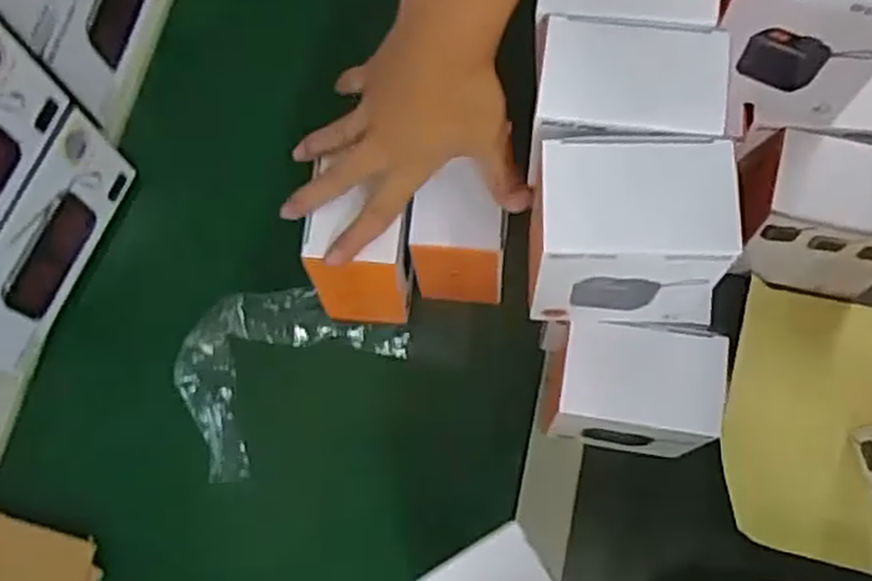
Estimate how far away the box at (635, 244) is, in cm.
44.7
